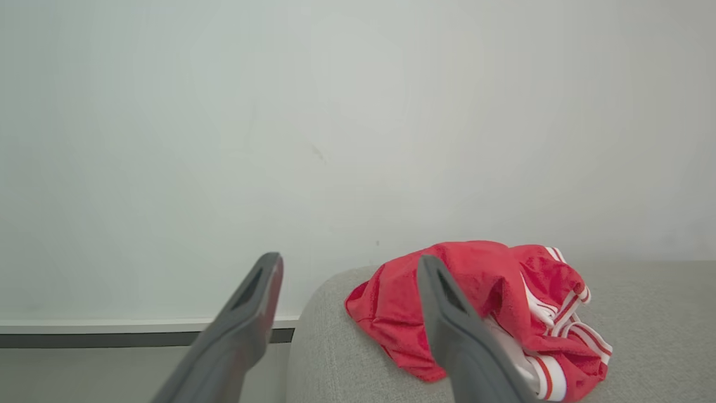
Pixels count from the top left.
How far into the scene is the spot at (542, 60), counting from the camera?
24 inches
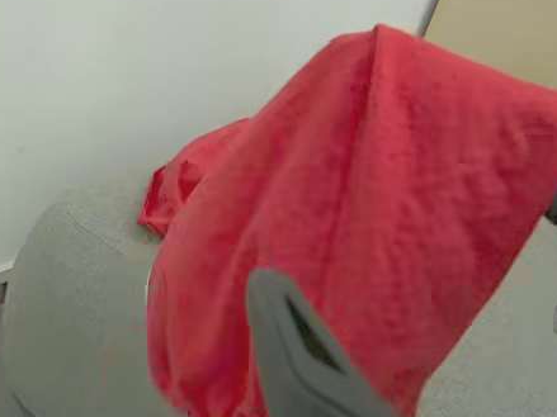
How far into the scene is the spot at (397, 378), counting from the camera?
10 inches
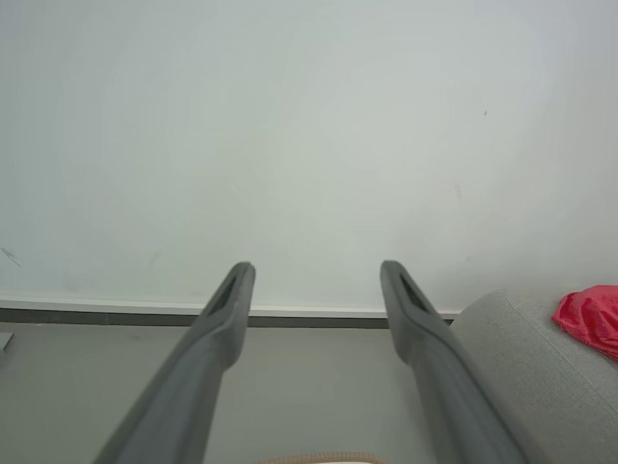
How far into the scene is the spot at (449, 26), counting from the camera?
21 inches
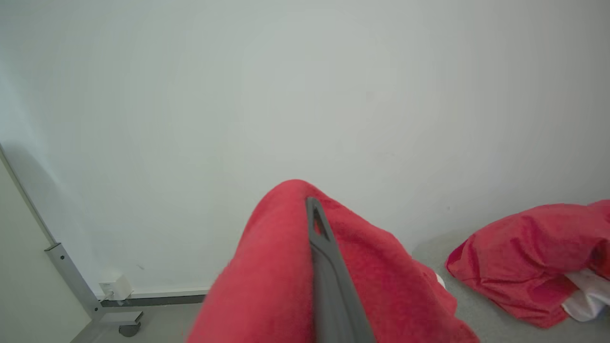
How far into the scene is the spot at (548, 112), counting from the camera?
20 inches
